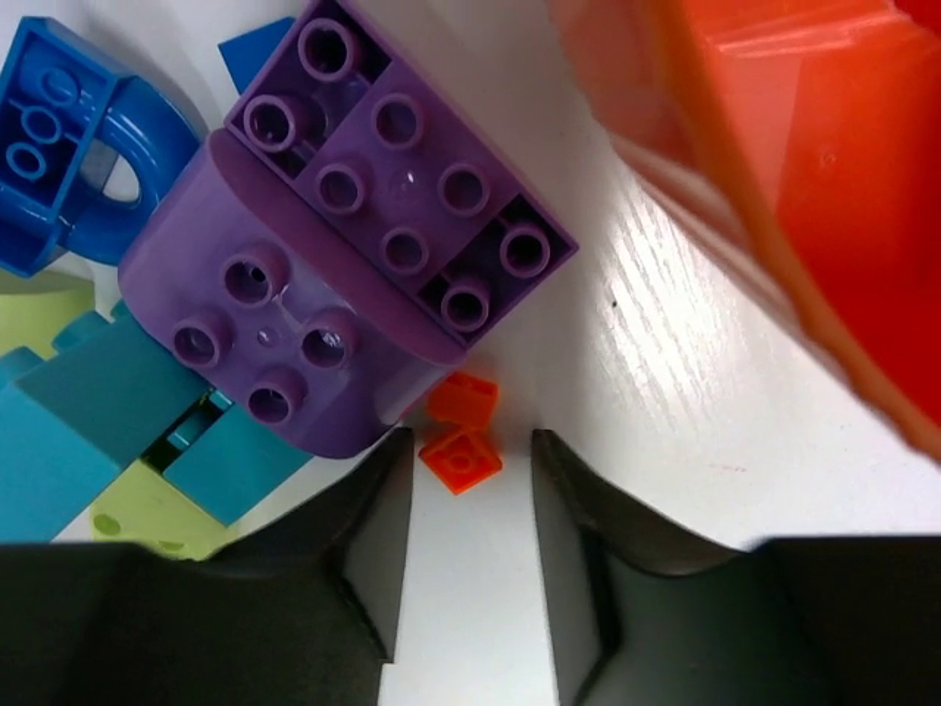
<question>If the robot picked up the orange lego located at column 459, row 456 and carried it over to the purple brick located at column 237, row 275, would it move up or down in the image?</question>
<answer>up</answer>
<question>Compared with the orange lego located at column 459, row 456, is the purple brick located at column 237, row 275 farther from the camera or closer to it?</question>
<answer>closer</answer>
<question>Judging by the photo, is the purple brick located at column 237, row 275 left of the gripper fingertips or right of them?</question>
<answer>left</answer>
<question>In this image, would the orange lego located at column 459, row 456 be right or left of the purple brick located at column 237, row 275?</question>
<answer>right</answer>
